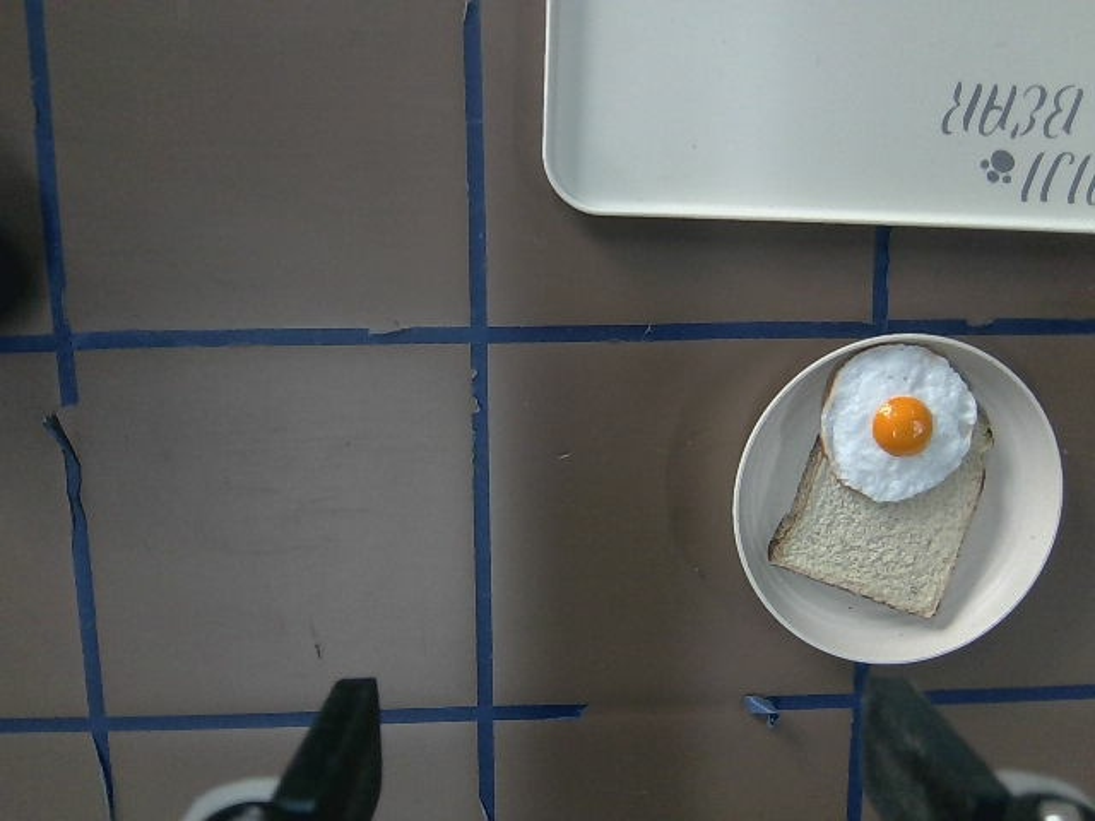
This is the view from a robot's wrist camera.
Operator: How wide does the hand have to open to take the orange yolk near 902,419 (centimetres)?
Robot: 3.2 centimetres
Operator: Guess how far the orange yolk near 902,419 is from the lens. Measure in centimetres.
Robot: 44.7 centimetres
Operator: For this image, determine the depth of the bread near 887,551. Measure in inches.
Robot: 18.7 inches
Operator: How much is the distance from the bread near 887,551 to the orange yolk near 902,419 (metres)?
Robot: 0.084 metres
